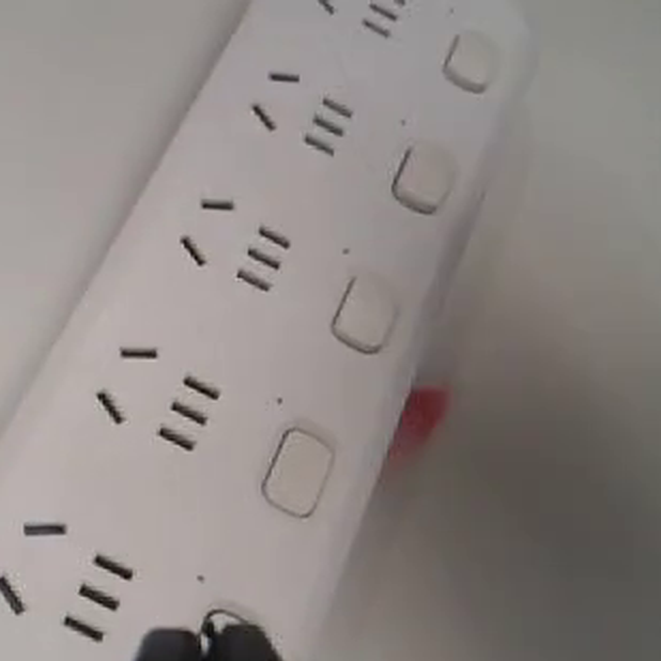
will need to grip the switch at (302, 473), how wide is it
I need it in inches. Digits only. 0.5
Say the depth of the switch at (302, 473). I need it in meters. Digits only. 0.227
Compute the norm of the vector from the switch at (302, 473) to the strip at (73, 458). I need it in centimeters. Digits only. 5.0
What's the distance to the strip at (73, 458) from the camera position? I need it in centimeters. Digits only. 21.5
